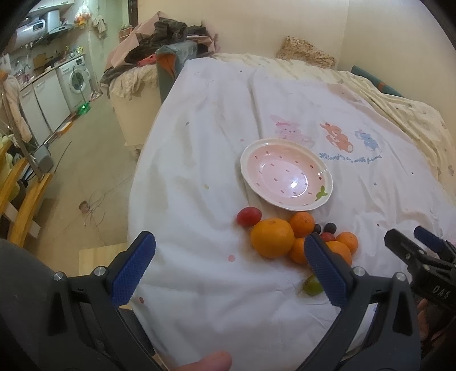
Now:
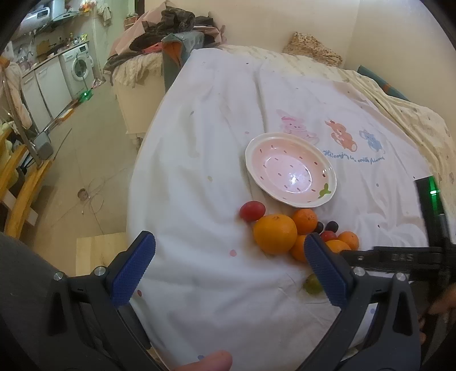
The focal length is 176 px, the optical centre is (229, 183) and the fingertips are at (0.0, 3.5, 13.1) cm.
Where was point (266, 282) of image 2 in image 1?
[265, 285]
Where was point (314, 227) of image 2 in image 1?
[311, 229]
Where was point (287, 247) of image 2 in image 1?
[285, 250]
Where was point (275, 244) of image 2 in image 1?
[272, 248]
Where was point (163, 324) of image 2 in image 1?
[165, 329]
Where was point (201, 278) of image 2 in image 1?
[201, 283]
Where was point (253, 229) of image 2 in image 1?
[250, 234]
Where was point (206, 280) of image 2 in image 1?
[206, 285]
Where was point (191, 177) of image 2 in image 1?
[189, 186]
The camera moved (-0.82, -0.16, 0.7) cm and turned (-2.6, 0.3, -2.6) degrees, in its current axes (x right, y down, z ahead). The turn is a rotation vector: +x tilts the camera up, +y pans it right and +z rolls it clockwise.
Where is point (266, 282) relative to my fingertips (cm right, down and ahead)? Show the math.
Match in image 1: (265, 285)
Lens distortion: too large to triangulate
Depth ≈ 19.9 cm
Right of the camera ≈ 4.9 cm
Down from the camera ≈ 12.8 cm
Offset = (right, down, depth) - fingertips = (4.9, 12.8, 19.9) - (0.0, 3.5, 13.1) = (4.9, 9.3, 6.8) cm
Between the fingers? no
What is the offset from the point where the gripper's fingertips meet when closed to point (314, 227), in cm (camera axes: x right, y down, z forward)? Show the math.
Match in image 1: (311, 229)
Lens distortion: too large to triangulate
Depth ≈ 25.4 cm
Right of the camera ≈ 13.7 cm
Down from the camera ≈ 7.1 cm
Offset = (right, down, depth) - fingertips = (13.7, 7.1, 25.4) - (0.0, 3.5, 13.1) = (13.7, 3.6, 12.3) cm
Between the fingers? no
